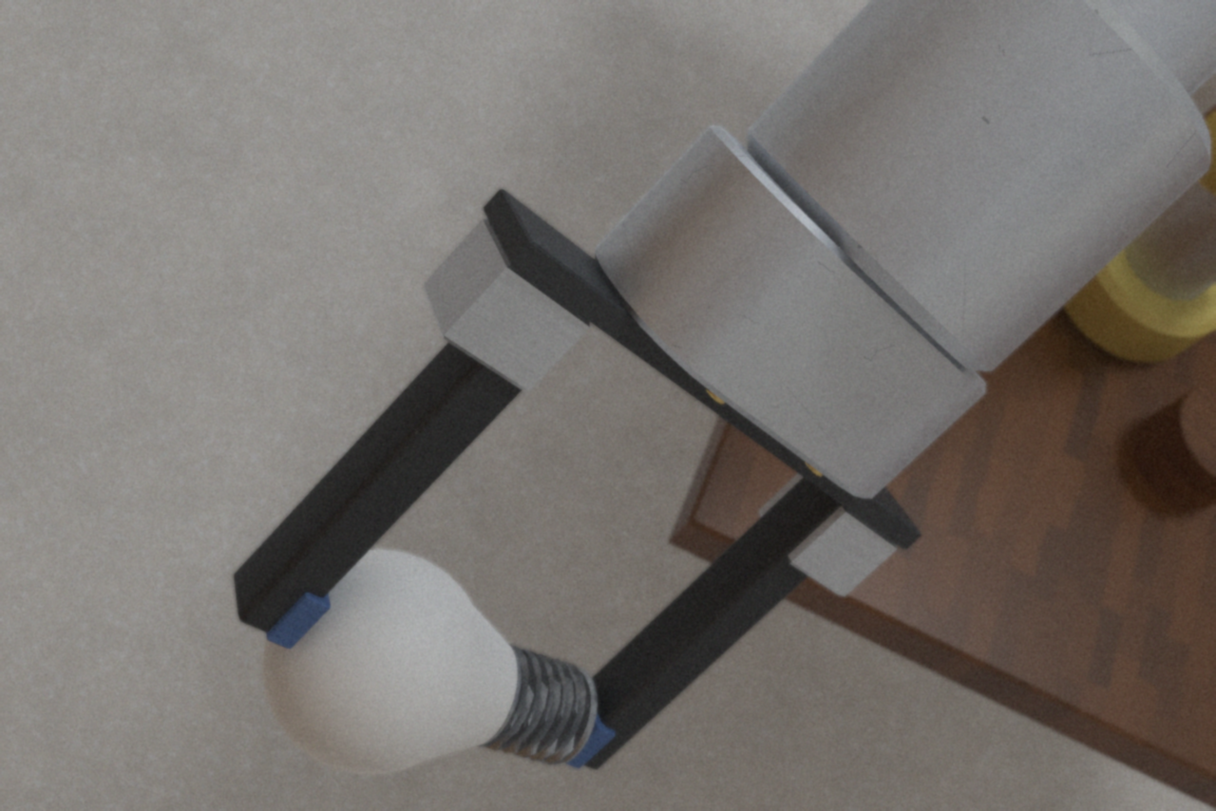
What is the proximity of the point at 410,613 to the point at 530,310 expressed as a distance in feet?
0.251

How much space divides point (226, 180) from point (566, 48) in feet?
1.413

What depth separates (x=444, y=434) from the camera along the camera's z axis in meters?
0.251

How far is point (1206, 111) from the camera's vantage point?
67.4cm

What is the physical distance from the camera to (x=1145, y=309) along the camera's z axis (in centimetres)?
57.2

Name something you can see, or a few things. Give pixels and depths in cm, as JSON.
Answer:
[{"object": "bulb", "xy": [420, 677], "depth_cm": 27.0}]

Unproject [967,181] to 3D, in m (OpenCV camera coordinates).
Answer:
(0.064, -0.040, 0.228)

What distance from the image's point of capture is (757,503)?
523mm

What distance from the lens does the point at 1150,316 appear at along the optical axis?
1.877 ft

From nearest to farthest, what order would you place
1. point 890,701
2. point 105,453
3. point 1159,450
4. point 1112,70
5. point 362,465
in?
point 1112,70 → point 362,465 → point 1159,450 → point 105,453 → point 890,701

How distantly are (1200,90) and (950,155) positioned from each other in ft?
1.681

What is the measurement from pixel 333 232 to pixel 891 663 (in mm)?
720

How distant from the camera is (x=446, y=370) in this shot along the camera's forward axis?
251 millimetres

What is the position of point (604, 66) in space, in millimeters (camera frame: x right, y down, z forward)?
(-4, -398, 1502)

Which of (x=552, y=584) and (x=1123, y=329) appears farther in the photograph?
(x=552, y=584)

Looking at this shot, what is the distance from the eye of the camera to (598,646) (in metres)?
1.222

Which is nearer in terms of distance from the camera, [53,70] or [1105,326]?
[1105,326]

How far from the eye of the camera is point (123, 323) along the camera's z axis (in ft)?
4.028
